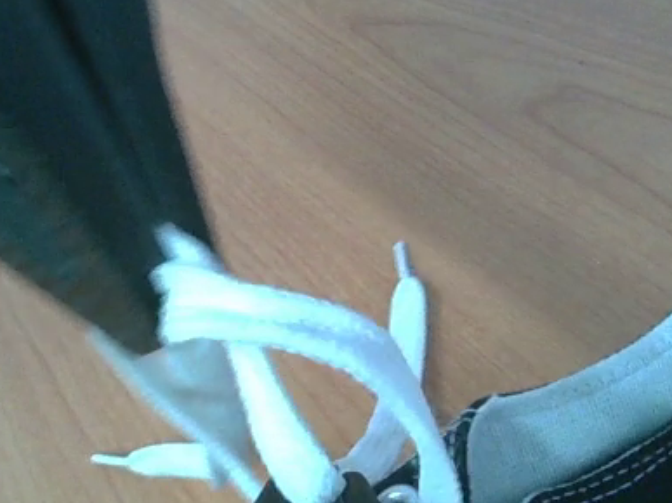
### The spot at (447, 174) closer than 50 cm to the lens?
Yes

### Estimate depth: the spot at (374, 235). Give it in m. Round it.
Roughly 0.24 m

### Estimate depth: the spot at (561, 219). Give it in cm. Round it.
Roughly 23 cm

